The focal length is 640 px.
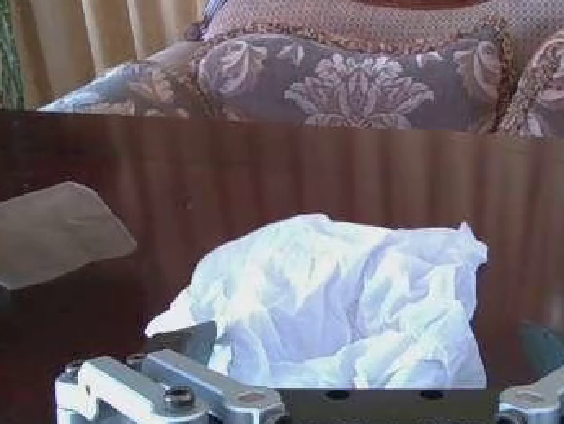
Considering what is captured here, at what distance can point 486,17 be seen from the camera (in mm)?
1311

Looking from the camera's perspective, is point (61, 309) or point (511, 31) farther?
point (511, 31)

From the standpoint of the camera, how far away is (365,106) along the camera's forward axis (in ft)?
4.416

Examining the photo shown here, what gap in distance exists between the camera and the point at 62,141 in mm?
474

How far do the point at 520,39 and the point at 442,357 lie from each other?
1.317 m

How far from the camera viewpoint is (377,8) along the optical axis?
1.503 m

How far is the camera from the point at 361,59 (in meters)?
1.367

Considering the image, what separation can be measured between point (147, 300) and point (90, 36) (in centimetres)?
239.5

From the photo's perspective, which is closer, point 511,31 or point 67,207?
point 67,207

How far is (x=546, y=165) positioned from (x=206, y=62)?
119.8 centimetres

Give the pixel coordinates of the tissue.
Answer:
(334, 302)

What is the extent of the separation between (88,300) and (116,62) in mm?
2349

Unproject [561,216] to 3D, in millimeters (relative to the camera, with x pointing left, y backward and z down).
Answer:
(-134, -294, 2)

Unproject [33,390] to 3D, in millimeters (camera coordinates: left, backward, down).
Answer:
(85, -229, 61)

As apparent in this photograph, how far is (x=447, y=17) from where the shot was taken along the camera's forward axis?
4.635 feet

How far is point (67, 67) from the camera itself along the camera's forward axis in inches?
101.79

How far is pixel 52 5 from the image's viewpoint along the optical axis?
8.108 feet

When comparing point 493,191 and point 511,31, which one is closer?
point 493,191
